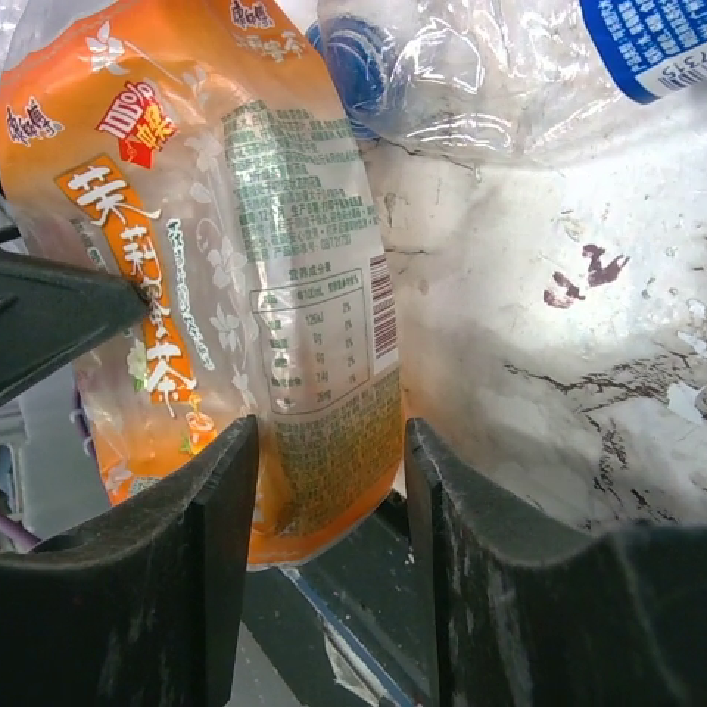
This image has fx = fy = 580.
What's the camera depth reading for the blue label?
A: 9.1 centimetres
B: 17.1 centimetres
Answer:
A
Relative to my gripper, is the blue label on the left or the right?
A: right
B: left
Answer:
A
